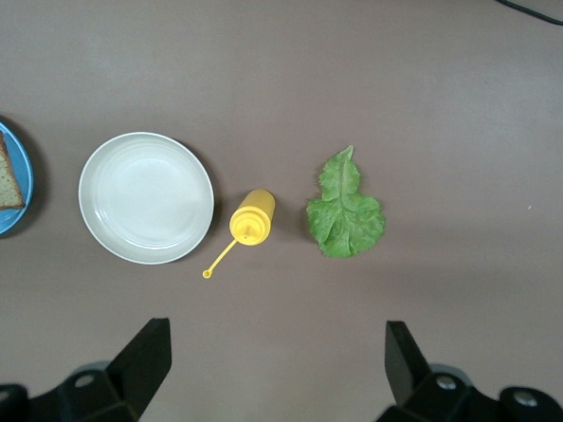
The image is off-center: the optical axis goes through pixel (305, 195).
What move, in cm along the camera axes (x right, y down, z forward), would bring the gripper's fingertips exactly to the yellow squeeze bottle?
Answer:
(-5.1, -3.4, 25.6)
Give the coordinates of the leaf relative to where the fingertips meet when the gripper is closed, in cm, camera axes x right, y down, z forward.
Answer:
(7.2, -2.5, 39.5)
